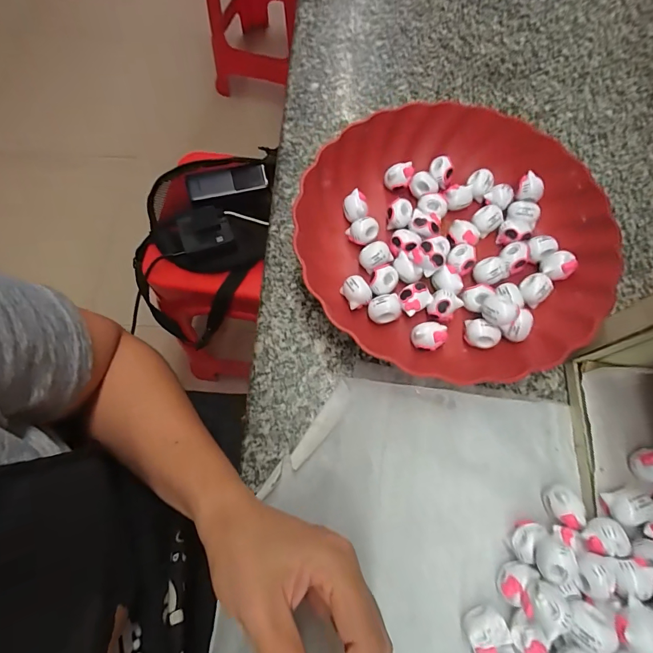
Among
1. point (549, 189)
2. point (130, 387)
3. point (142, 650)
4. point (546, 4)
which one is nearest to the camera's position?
point (142, 650)

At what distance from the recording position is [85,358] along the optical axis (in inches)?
9.94

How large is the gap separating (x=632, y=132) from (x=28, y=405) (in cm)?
56.1

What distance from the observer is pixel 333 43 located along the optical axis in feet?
1.422

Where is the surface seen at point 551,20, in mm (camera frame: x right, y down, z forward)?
(267, -362, 447)

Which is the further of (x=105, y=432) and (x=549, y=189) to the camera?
(x=549, y=189)

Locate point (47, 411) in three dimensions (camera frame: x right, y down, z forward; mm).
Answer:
(-163, 50, 221)

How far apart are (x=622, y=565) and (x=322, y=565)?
182 mm

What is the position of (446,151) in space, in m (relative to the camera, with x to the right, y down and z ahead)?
(0.111, -0.162, 0.349)

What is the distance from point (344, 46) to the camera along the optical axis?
0.431 meters

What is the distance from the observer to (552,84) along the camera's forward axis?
40.9 centimetres

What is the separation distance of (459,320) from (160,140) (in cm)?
242.6

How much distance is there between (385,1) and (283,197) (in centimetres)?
30.9

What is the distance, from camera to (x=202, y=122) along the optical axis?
6.818 ft

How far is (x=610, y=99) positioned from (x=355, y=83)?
10.70 inches

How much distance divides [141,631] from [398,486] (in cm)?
18.6

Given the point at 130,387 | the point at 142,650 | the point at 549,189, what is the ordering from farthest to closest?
the point at 549,189, the point at 130,387, the point at 142,650

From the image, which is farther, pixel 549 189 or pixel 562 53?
pixel 562 53

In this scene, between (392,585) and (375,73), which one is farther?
(375,73)

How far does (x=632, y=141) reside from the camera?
0.381m

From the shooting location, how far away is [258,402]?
28.8 cm

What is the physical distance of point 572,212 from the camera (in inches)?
12.50

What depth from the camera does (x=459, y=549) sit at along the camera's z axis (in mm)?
248
